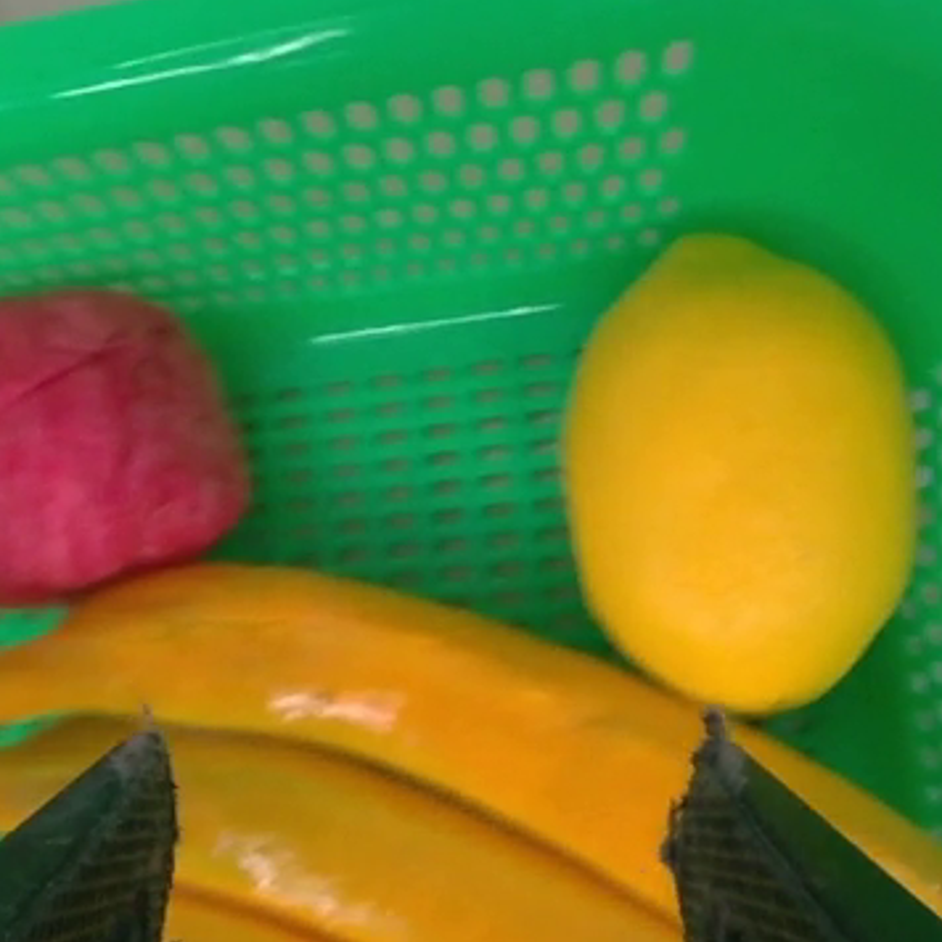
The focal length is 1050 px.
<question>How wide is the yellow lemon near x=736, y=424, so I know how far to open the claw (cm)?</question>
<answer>Roughly 5.9 cm</answer>
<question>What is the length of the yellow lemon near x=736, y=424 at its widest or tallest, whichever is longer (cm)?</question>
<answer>Roughly 8.6 cm</answer>
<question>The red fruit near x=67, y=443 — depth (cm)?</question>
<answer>Roughly 18.9 cm</answer>
